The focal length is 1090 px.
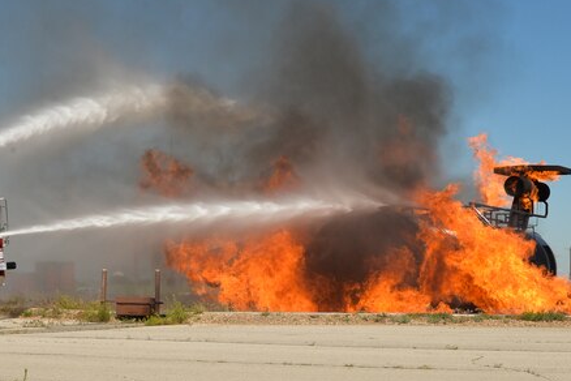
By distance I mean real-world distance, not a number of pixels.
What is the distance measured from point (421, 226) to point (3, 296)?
62.1ft

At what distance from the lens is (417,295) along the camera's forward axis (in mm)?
31702

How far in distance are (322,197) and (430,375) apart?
1935 cm

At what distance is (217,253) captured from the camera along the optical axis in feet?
116

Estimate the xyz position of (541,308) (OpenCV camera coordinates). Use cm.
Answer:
(687, 318, 2999)

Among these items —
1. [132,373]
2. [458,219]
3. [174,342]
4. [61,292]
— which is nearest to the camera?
[132,373]

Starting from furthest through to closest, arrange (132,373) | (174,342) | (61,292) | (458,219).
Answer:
(61,292) → (458,219) → (174,342) → (132,373)

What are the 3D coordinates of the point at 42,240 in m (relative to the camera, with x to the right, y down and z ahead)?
(-8.54, 1.76, 37.90)

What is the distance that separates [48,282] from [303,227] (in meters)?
13.7

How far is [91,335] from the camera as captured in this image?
22.2m

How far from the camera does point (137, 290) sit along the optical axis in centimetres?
4179

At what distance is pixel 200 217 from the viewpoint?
34.7m

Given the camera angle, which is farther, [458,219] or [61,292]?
[61,292]

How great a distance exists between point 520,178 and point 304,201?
6713 millimetres

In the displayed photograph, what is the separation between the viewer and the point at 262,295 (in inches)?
1335

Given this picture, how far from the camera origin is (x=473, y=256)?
30.0 meters

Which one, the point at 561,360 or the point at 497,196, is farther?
the point at 497,196

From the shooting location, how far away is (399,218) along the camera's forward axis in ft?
105

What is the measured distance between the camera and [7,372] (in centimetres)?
1504

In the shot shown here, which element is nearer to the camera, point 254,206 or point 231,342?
point 231,342

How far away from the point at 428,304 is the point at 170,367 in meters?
16.6

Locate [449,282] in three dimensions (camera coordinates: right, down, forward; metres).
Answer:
(4.55, 2.57, 30.94)

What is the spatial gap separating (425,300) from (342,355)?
1402 cm
